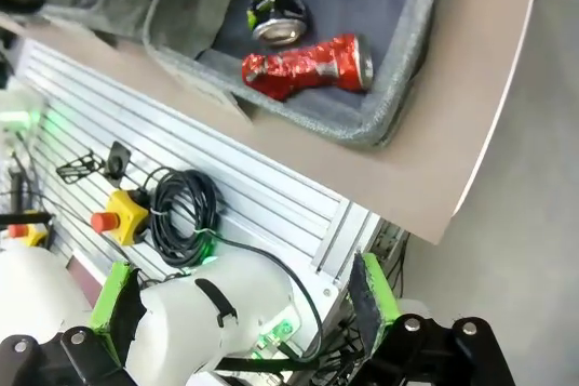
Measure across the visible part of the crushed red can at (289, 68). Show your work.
Actual span ≈ 12.8 cm
Edges: (242, 74), (372, 60)
Span in pixels = √((372 − 242)² + (74 − 60)²) = 131 px
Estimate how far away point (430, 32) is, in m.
0.338
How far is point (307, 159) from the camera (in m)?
0.410
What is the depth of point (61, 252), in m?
0.869
